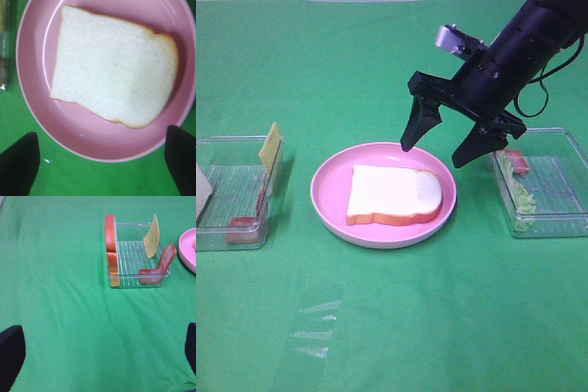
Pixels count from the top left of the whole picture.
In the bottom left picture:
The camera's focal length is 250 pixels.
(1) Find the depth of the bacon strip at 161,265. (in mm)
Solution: 485 millimetres
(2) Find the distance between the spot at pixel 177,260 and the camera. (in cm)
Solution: 55.8 centimetres
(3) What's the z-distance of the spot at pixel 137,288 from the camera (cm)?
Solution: 49.9 centimetres
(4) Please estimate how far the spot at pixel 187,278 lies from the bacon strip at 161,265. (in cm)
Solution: 7.8 centimetres
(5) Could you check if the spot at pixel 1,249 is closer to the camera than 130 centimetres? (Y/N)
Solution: Y
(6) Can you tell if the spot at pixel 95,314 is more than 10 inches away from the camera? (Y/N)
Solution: Y
